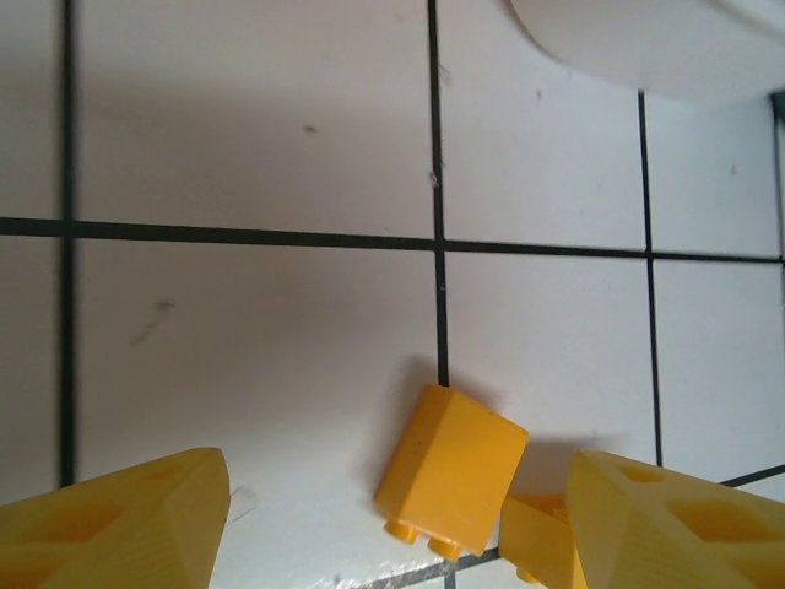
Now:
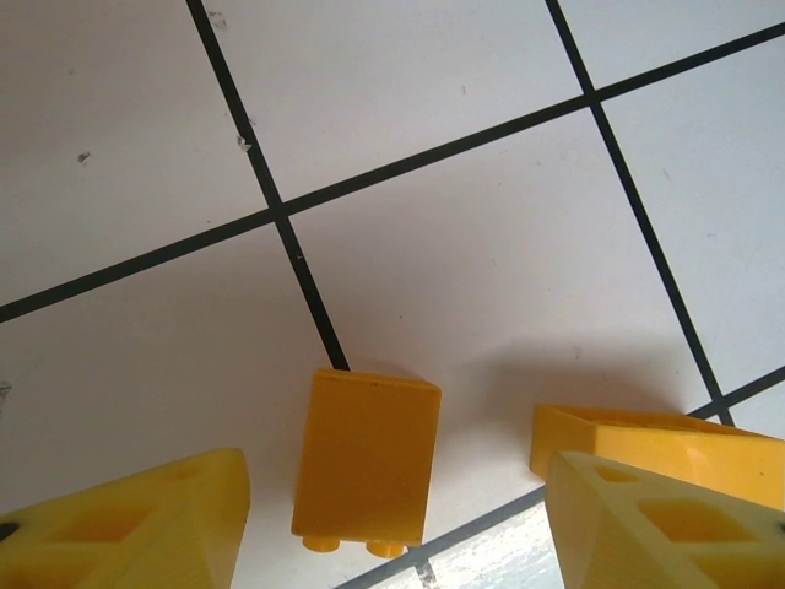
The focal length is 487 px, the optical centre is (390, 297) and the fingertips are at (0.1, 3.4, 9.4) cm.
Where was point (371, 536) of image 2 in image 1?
[448, 535]
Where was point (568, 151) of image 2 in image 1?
[627, 286]
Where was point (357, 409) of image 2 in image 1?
[472, 428]
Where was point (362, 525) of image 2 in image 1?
[450, 523]
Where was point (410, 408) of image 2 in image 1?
[506, 440]
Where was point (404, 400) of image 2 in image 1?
[504, 432]
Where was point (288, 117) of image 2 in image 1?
[469, 175]
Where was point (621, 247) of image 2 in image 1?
[637, 367]
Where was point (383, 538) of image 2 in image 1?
[455, 539]
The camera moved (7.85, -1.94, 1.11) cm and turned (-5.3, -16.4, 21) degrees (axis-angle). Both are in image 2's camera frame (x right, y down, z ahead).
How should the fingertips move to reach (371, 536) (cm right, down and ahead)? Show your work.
Match in image 1: (448, 535)
Lens distortion: small
Corrected for the turn = (448, 535) rotated by (5.3, 16.4, -21) degrees = (672, 439)
Disparity in x = 672 − 371 = 301 px
Pixels from centre = 672 − 390 = 282 px
Depth = (focal length × move right − pixels from centre × move ahead) ÷ disparity = (487 × 7.85 − 282 × 1.11) ÷ 301 = (3822.95 − 313.02) ÷ 301 = 3509.93 ÷ 301 = 11.7 cm
Right of the camera = (x − centre x) × depth ÷ focal length = (371 − 390) × 11.7 ÷ 487 = -0.5 cm
Down from the camera = (y − centre y) × depth ÷ focal length = (536 − 297) × 11.7 ÷ 487 = 5.7 cm
Offset = (right, down, depth) − fingertips = (-0.5, 5.7, 11.7) − (0.1, 3.4, 9.4) = (-0.6, 2.3, 2.3) cm
Between the fingers? no
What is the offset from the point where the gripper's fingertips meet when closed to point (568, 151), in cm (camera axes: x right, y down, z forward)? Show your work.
Match in image 1: (627, 286)
Lens distortion: small
Corrected for the turn = (627, 286) rotated by (5.3, 16.4, -21) degrees = (801, 101)
Disparity in x = 801 − 568 = 233 px
Pixels from centre = 801 − 390 = 411 px
Depth = (focal length × move right − pixels from centre × move ahead) ÷ disparity = (487 × 7.85 − 411 × 1.11) ÷ 233 = (3822.95 − 456.21) ÷ 233 = 3366.74 ÷ 233 = 14.4 cm
Right of the camera = (x − centre x) × depth ÷ focal length = (568 − 390) × 14.4 ÷ 487 = 5.3 cm
Down from the camera = (y − centre y) × depth ÷ focal length = (151 − 297) × 14.4 ÷ 487 = -4.3 cm
Offset = (right, down, depth) − fingertips = (5.3, -4.3, 14.4) − (0.1, 3.4, 9.4) = (5.2, -7.7, 5.0) cm
Between the fingers? no
